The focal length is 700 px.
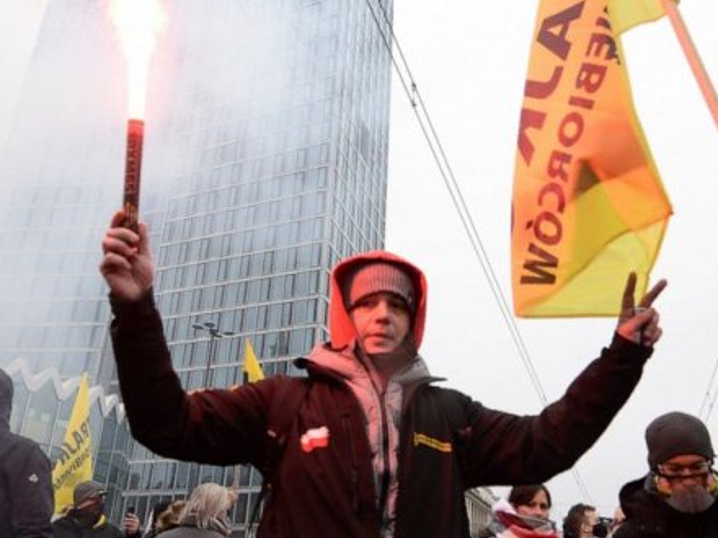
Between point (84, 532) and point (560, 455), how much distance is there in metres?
5.60

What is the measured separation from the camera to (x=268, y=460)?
81.8 inches

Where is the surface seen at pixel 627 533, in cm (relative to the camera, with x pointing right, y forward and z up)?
(126, 324, -124)

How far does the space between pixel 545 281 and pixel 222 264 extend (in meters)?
77.1

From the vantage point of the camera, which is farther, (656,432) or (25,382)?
(25,382)

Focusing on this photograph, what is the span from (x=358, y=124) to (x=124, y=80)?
7502cm

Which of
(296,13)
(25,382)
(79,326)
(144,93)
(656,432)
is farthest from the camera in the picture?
(79,326)

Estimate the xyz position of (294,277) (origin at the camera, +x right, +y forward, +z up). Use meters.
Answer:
(-6.54, 72.68, -0.87)

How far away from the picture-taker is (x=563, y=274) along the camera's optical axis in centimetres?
262

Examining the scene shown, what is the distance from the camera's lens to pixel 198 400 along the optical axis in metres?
2.02

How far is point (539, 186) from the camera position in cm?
284

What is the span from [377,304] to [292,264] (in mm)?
72008

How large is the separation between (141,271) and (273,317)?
235ft

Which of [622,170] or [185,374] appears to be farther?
[185,374]

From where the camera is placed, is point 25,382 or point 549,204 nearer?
point 549,204

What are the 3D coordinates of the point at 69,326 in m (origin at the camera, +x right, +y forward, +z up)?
(-31.28, 79.06, -6.19)

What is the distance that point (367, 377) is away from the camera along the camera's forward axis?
2.18 meters

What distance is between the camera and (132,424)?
6.00ft

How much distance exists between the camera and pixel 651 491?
3251mm

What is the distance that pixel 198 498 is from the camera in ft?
14.3

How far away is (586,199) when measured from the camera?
8.69 ft

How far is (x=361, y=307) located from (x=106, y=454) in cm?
3740

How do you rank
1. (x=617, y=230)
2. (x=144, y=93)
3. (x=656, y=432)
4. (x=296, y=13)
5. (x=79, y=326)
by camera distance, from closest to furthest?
(x=144, y=93) → (x=617, y=230) → (x=656, y=432) → (x=296, y=13) → (x=79, y=326)
